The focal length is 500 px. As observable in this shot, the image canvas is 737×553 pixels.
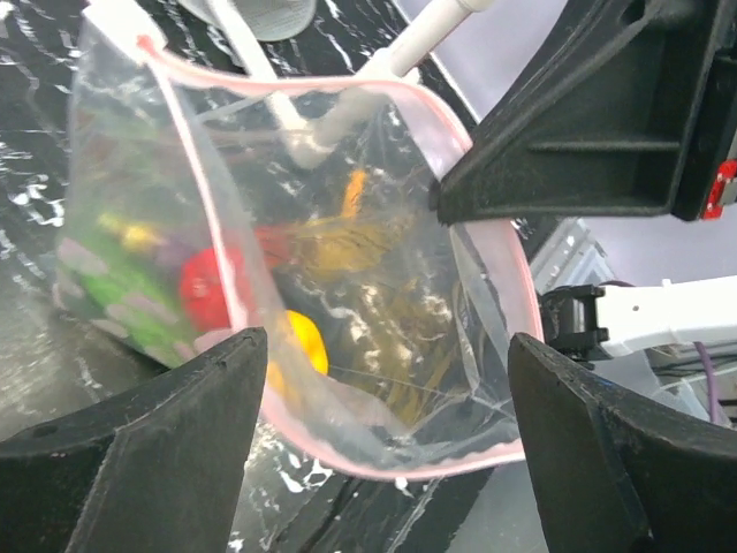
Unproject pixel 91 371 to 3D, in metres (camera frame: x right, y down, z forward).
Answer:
(-0.211, 0.073, 0.388)

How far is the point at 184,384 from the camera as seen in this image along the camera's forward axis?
100 millimetres

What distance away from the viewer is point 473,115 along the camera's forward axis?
2.428 ft

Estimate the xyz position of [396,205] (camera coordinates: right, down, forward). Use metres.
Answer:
(0.010, -0.024, 0.173)

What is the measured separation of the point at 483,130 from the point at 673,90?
61mm

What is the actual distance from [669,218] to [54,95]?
748 millimetres

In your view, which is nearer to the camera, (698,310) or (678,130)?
(678,130)

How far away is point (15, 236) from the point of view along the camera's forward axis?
0.388 metres

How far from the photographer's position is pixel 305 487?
446 mm

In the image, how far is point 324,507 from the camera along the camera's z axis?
450 millimetres

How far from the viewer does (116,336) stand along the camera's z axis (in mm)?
395

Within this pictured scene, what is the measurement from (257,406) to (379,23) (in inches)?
25.99

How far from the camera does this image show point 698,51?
0.142m

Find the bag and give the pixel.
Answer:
(374,265)

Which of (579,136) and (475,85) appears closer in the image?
(579,136)

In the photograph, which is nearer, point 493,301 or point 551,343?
point 493,301

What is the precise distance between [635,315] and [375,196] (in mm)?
398

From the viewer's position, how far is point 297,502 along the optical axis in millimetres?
439
